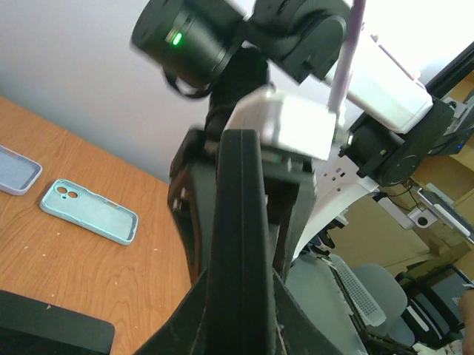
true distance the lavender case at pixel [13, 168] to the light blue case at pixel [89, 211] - 12.7 centimetres
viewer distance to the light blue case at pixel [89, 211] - 48.2 centimetres
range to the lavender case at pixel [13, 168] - 44.3 centimetres
